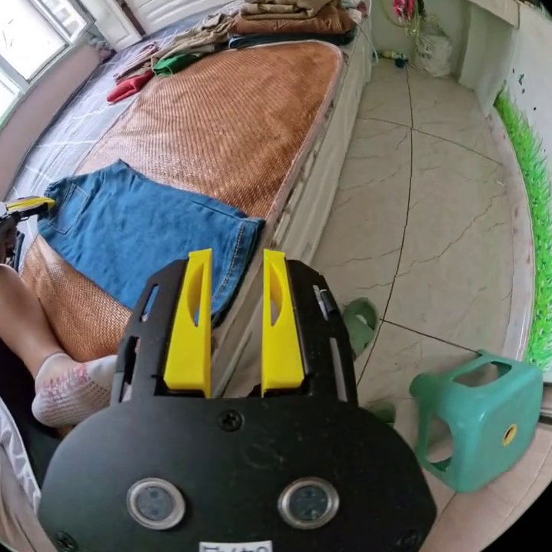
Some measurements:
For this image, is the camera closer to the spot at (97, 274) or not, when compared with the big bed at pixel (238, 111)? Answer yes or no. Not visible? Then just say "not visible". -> Yes.
